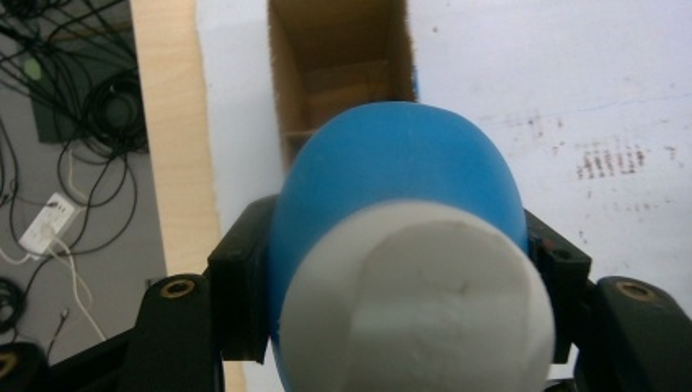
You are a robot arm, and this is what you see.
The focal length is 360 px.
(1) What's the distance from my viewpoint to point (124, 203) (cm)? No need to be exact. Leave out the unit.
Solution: 115
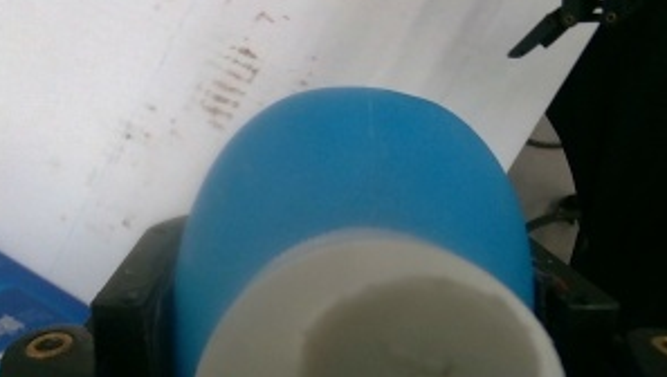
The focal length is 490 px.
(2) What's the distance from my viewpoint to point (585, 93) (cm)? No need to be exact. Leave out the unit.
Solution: 55
